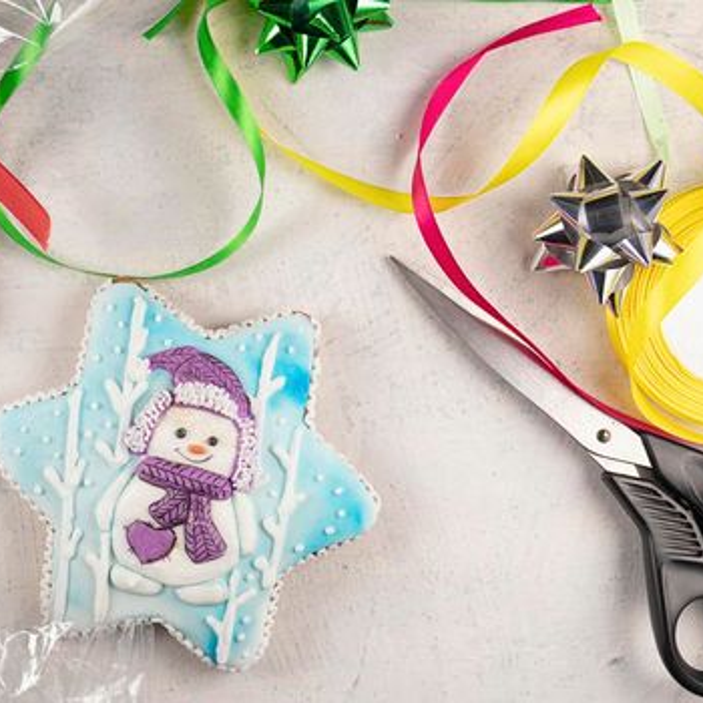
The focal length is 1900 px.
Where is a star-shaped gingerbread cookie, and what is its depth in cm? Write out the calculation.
Location: (179, 473)
Edge pixels: (103, 288), (256, 657)
Span in the image = sqrt((256 - 103)^2 + (657 - 288)^2) = 399 px
Actual span ≈ 13.1 cm
Depth = focal length * actual span / span in the image = 1900 * 13.1 / 399 = 62.4 cm
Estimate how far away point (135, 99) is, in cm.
63.9
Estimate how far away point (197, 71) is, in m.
0.638
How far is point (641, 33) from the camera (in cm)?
64.1
